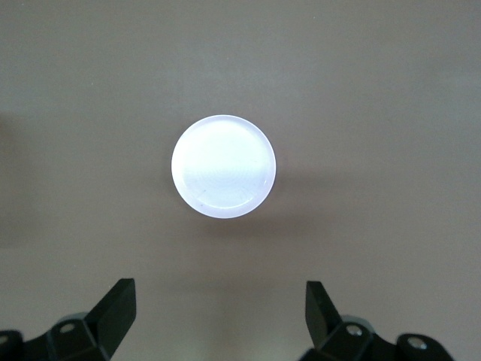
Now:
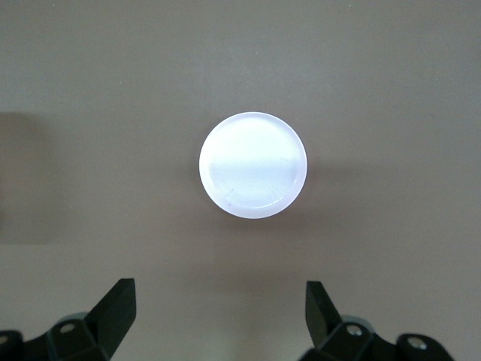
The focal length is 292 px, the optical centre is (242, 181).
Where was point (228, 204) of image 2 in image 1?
[200, 205]
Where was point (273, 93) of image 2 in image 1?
[243, 97]
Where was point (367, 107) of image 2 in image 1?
[331, 112]
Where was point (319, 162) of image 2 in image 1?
[287, 164]
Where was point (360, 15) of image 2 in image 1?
[323, 26]
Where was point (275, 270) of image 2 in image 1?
[246, 268]
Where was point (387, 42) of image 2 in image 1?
[348, 52]
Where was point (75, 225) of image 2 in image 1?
[44, 227]
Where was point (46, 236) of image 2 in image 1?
[11, 239]
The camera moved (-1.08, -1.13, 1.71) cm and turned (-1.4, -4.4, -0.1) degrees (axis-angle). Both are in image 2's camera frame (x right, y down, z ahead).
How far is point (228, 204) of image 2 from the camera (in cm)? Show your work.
Match in image 1: (200, 205)
Lens distortion: small
Without the rotation = (200, 205) rotated by (1.4, 4.4, 0.1) degrees = (223, 198)
Shift in y = 198 - 204 = -6 px, too small to triangulate
Depth by eye ~ 52.4 cm
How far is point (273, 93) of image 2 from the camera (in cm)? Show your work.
Match in image 1: (243, 97)
Lens distortion: small
Without the rotation = (243, 97) rotated by (1.4, 4.4, 0.1) degrees = (266, 89)
Shift in x = 266 - 273 = -7 px, too small to triangulate
Depth by eye ~ 48.8 cm
